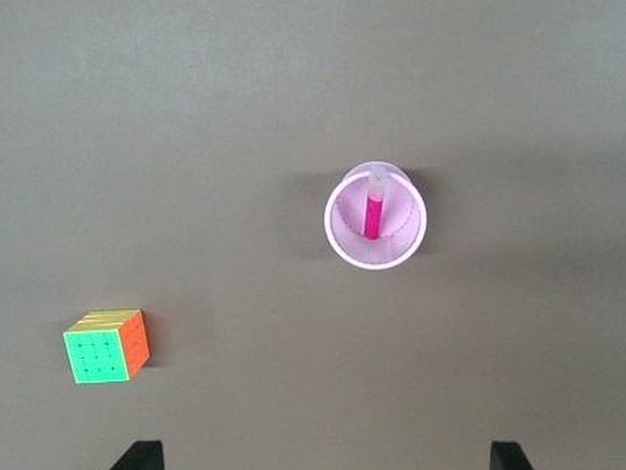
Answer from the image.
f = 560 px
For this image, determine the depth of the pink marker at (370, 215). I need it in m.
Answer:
Its depth is about 0.537 metres.
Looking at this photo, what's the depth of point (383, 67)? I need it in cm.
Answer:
I'd estimate 55.2 centimetres.
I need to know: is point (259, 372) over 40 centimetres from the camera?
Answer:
yes
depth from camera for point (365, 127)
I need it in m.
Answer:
Its depth is about 0.567 metres.
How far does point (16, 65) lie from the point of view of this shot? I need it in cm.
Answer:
Depth: 59.1 centimetres.
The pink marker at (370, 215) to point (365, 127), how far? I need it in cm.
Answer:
approx 9.4 centimetres
